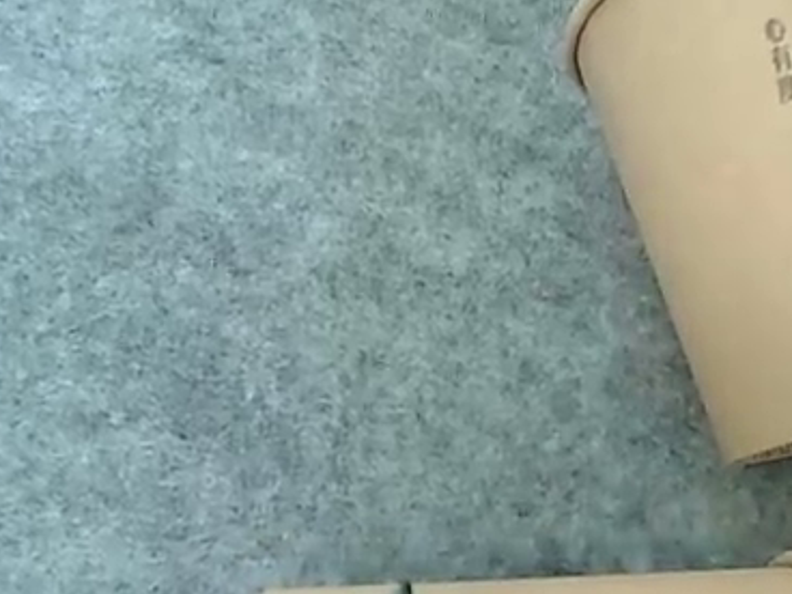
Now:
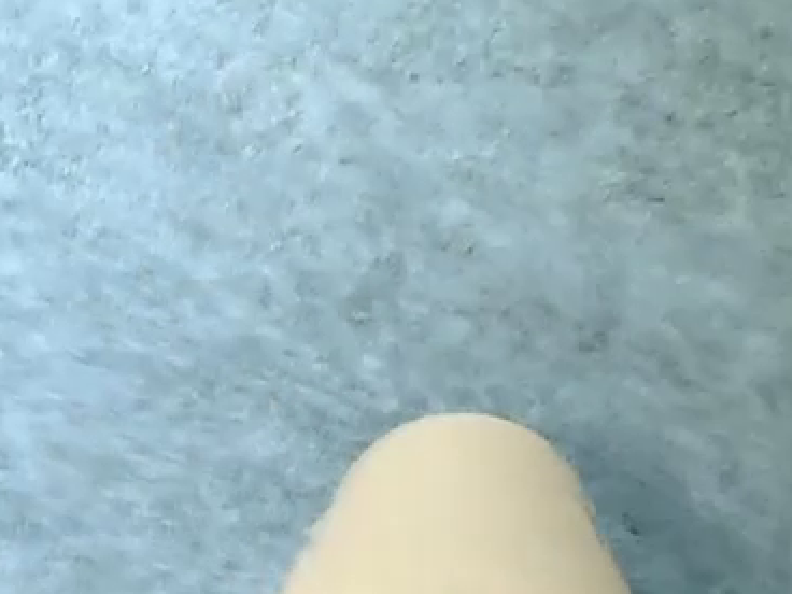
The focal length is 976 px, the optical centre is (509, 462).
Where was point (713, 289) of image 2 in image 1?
[275, 167]
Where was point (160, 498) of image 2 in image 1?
out of view
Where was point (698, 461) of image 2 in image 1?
[259, 358]
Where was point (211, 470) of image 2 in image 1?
out of view
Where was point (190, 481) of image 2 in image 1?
out of view
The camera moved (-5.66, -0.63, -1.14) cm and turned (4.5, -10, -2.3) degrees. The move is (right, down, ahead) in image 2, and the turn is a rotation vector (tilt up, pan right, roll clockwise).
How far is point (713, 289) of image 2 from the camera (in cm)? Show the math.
Same point in image 1: (275, 167)
Lens distortion: small
Without the rotation = (275, 167) rotated by (-4.5, 10, 2.3) degrees = (462, 250)
Parallax in x = 462 − 713 = -251 px
Pixels from centre = 462 − 509 = -47 px
Depth = (focal length × move right − pixels from centre × move ahead) ÷ parallax = (976 × (-5.66) − (-47) × (-1.14)) ÷ (-251) = (-5524.16 − 53.58) ÷ (-251) = -5577.74 ÷ (-251) = 22.2 cm
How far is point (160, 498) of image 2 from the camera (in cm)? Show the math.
Same point in image 1: out of view, so can't triangulate
Depth by eye ≈ 21.5 cm
